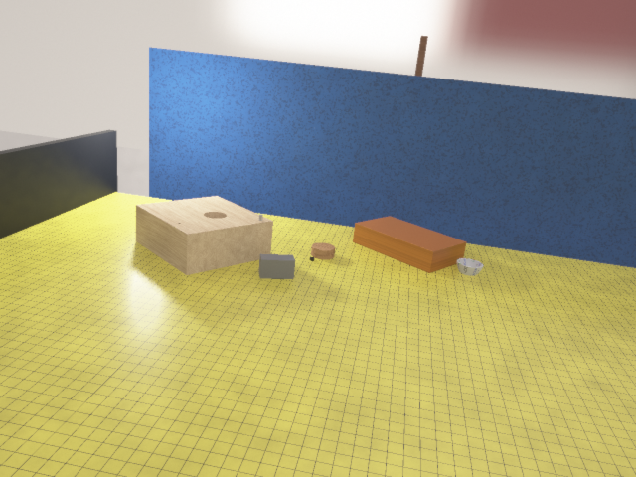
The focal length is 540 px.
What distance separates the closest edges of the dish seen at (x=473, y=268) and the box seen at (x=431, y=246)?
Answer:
1.4cm.
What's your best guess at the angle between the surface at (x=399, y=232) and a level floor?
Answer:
0°.
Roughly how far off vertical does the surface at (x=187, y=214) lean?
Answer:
90°.
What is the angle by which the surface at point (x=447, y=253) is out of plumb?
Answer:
1°.
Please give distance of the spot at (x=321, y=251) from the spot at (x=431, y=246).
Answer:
22.8cm.
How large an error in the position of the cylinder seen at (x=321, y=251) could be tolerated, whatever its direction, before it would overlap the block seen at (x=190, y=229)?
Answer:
8.9cm.
